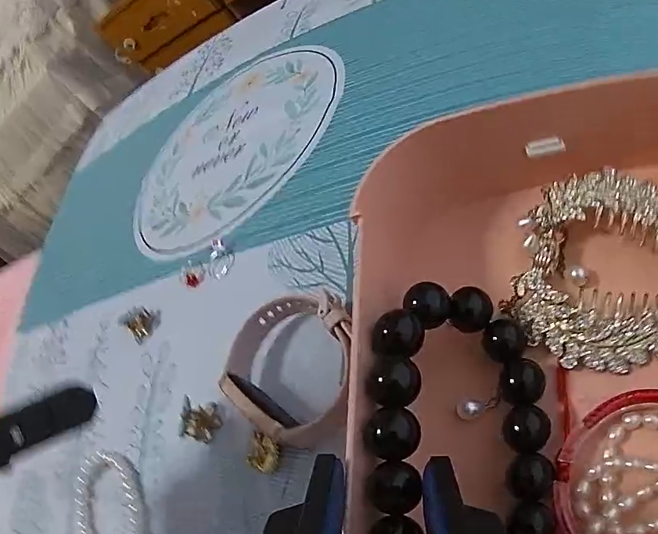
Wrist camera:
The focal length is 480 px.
pixel x=327, y=12 to pixel x=598, y=243 straight line (inches) = 12.9
pixel x=327, y=12/pixel x=231, y=492 farther from lens = pixel x=327, y=12
estimated depth of pixel x=274, y=312 (inches) = 8.0
pixel x=445, y=337 camera range (inches) = 6.0
pixel x=598, y=243 camera range (inches) = 5.9
